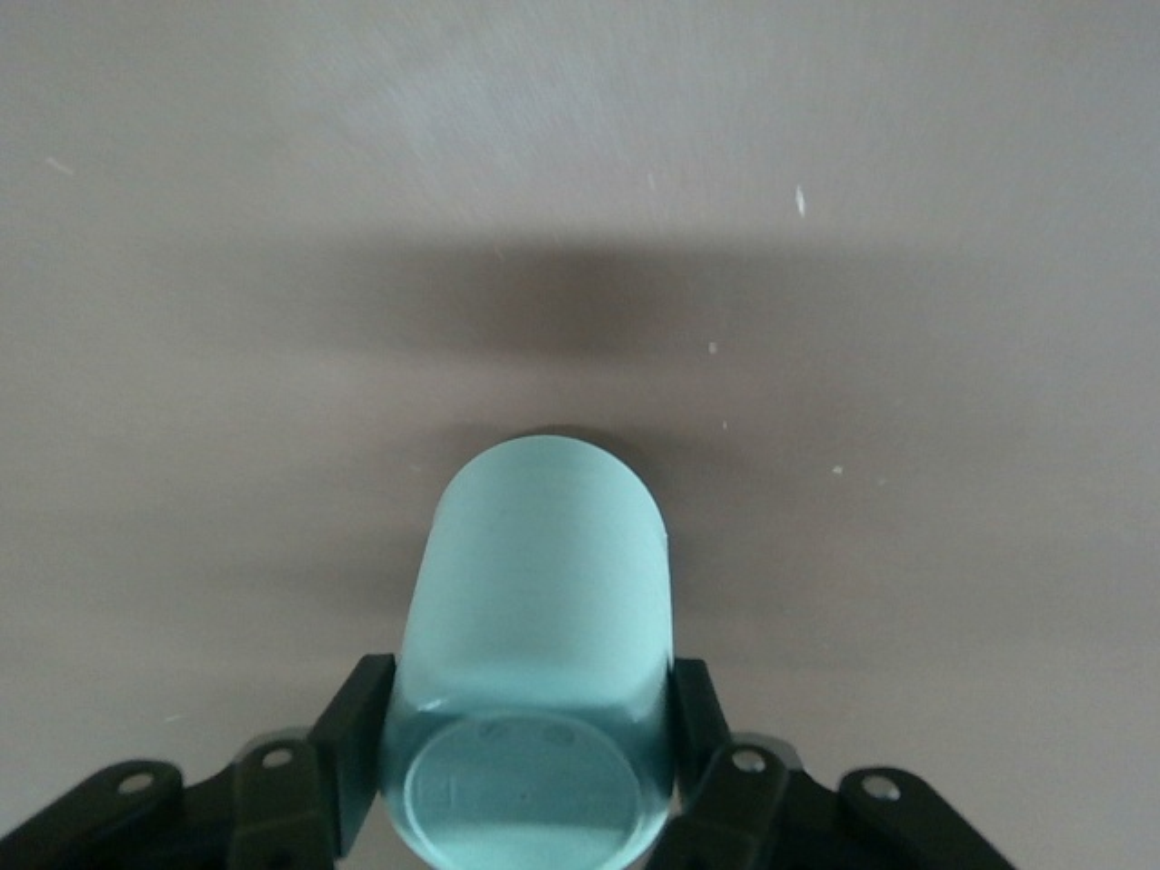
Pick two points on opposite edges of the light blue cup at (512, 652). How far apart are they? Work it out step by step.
Physical size ≈ 5.5 cm
Edge pixels: (401, 652), (671, 652)
Size in the image = 671 − 401 = 270 px
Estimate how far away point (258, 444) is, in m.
0.210
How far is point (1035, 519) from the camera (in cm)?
21.6
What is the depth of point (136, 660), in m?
0.236
